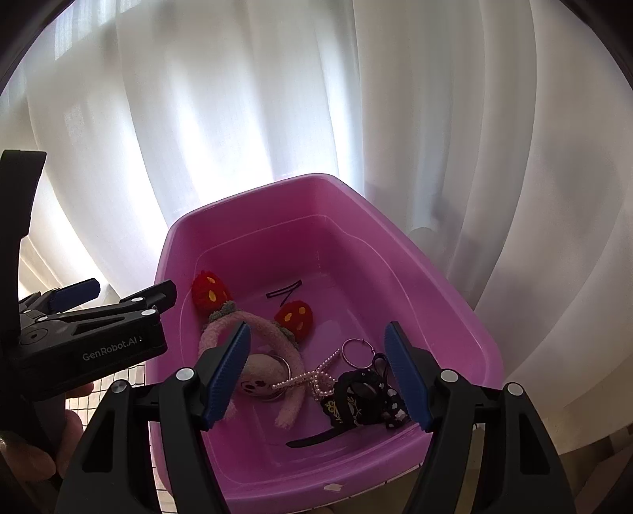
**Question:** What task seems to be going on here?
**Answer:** A hand-held gripper seems to be reaching into a tub to pick up or sort small accessories.

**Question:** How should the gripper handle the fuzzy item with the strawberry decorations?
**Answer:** Grip its soft band gently and lift slowly, so the decorations aren't pulled and nothing tangled with it gets dragged along.

**Question:** How much more distant than the spot seen at (356, 399) is the fluffy pink headband seen at (269, 324)? Report lengths in m.
**Answer:** About 0.083 m

**Question:** Distance, the spot seen at (257, 374) to the fluffy pink headband seen at (269, 324)? Report lengths in m.
**Answer:** About 0.078 m

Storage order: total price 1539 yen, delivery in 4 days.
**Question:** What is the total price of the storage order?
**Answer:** 1539 yen

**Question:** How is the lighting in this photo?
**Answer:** Daylight glows through the pale curtains from behind, leaving the gripper in the foreground quite dark.

**Question:** For this image, determine the depth of the pink plastic bin seen at (253, 194). Report lengths in m.
**Answer:** About 0.332 m

